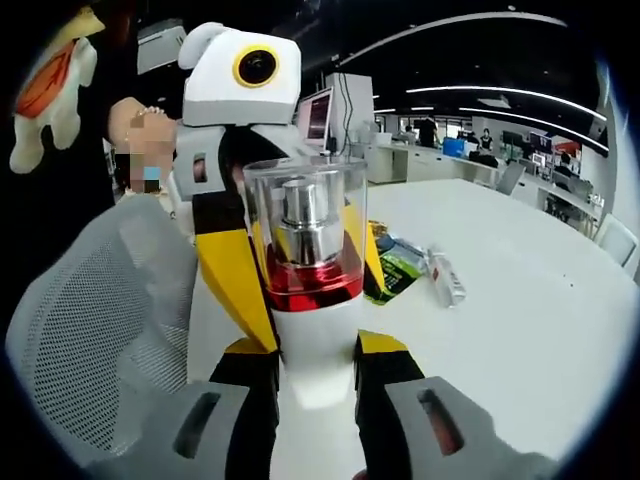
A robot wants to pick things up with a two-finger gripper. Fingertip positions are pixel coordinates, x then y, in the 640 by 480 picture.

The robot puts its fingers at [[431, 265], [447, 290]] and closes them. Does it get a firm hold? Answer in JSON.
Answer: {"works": false, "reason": "too_narrow"}

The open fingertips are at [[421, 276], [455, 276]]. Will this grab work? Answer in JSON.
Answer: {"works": true}

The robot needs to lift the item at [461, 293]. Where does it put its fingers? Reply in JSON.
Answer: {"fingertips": [[413, 265], [456, 270]]}

